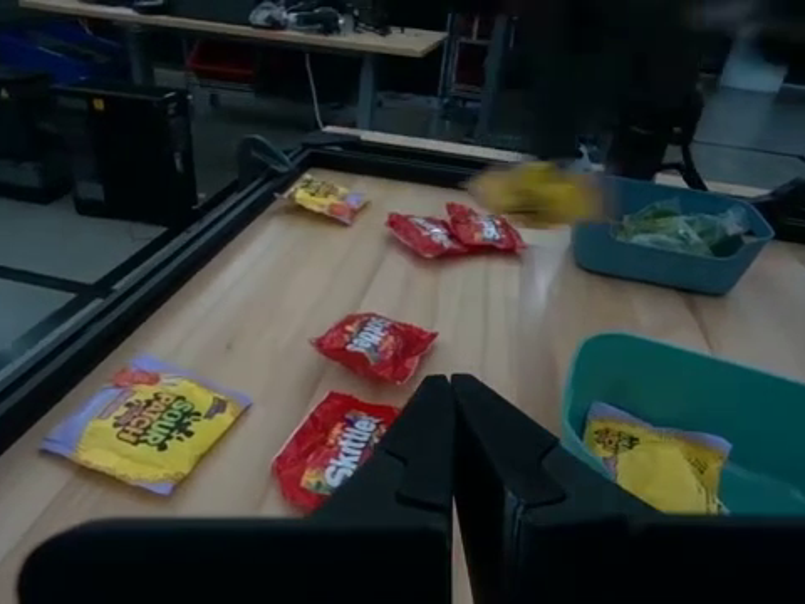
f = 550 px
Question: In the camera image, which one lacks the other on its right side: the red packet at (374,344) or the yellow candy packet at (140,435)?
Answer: the red packet

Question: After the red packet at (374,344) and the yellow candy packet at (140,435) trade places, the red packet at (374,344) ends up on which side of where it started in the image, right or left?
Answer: left

